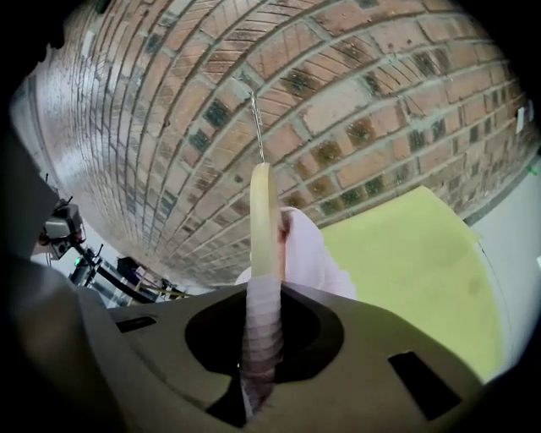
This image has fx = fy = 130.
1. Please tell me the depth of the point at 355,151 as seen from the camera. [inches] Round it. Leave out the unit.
8
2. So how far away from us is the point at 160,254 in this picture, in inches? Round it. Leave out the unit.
31
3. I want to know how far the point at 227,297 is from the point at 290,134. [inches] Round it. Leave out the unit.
10
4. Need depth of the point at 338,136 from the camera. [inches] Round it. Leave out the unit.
7
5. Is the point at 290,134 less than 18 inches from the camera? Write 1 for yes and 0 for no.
1
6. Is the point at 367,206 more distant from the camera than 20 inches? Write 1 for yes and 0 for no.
0
